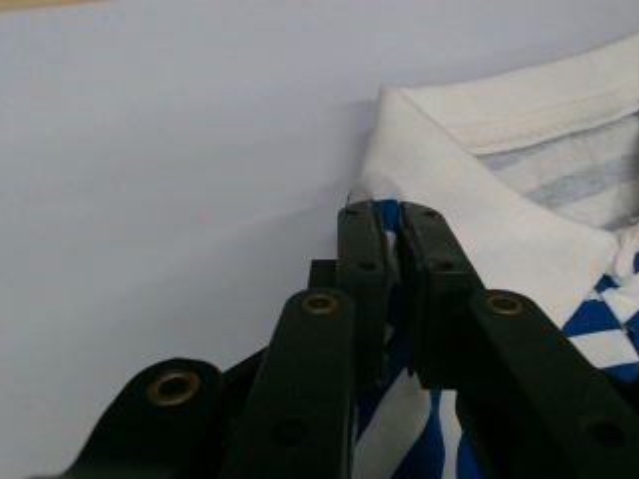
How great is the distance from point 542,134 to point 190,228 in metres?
0.111

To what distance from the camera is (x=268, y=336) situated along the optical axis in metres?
0.113

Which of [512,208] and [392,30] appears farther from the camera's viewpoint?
[392,30]

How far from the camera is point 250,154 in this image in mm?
130

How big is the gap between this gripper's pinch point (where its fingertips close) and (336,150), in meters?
0.043

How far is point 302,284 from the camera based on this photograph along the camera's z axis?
0.118 m

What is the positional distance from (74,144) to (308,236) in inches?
2.79

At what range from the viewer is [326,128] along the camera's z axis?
0.445 feet

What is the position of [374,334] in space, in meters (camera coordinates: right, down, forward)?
(0.010, 0.017, 0.079)

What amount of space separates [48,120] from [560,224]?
15.0 cm

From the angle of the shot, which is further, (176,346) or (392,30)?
(392,30)

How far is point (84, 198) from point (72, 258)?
17mm

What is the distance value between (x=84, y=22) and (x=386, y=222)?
0.118 m

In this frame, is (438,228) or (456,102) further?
(456,102)

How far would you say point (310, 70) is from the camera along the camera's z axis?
143mm

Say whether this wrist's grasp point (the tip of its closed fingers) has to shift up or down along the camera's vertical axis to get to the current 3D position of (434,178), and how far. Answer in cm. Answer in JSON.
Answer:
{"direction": "up", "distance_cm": 2.3}

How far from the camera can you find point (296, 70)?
14.2cm

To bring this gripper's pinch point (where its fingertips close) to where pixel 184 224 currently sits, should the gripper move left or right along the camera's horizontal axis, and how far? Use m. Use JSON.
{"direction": "left", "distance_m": 0.056}

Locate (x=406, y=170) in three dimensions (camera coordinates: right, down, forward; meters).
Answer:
(0.022, -0.017, 0.105)

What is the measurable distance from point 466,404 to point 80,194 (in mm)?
110

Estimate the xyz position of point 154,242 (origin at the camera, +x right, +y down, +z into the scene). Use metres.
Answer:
(-0.043, 0.001, 0.120)

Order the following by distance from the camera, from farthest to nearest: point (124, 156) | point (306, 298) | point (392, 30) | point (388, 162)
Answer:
point (392, 30)
point (124, 156)
point (388, 162)
point (306, 298)

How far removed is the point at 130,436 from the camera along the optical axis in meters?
0.054

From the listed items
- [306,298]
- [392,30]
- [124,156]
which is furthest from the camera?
[392,30]

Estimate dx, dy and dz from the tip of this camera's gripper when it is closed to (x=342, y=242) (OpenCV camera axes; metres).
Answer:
(-0.015, -0.007, -0.024)

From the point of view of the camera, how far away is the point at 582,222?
0.122 metres

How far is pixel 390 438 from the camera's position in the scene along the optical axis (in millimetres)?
80
